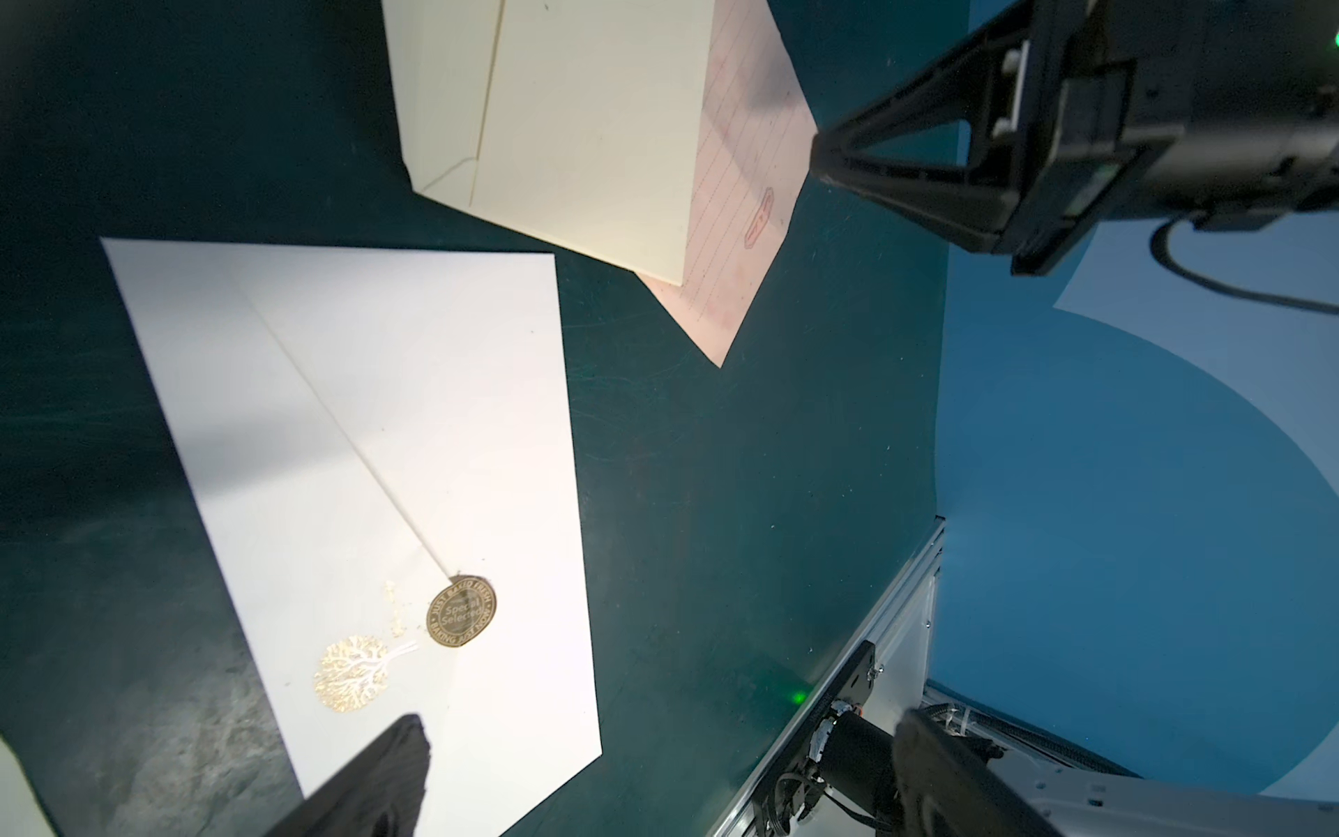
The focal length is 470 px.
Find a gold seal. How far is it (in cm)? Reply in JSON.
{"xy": [462, 608], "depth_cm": 17.0}
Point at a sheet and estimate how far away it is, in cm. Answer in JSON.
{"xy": [755, 134], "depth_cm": 22.4}
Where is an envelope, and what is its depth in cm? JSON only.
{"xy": [360, 379], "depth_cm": 13.4}
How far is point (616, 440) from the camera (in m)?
0.20
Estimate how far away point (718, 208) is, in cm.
21.7
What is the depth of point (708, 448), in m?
0.25
